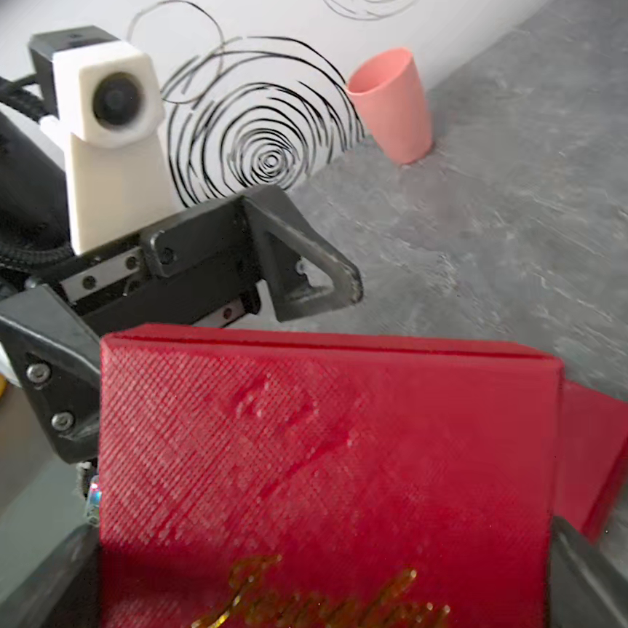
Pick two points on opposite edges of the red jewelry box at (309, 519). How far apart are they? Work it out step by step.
Real span ~ 7.6 cm
Opposite edges: (102, 514), (551, 525)
Apparent span = sqrt((551 - 102)**2 + (525 - 514)**2) = 449 px
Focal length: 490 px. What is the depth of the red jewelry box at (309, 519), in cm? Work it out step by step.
Distance = focal length * real span / apparent span = 490 * 7.6 / 449 = 8.3 cm
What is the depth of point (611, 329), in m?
0.341
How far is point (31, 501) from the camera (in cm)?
54.4
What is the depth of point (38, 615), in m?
0.070
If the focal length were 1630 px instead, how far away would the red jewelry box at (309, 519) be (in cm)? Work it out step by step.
Distance = focal length * real span / apparent span = 1630 * 7.6 / 449 = 27.6 cm
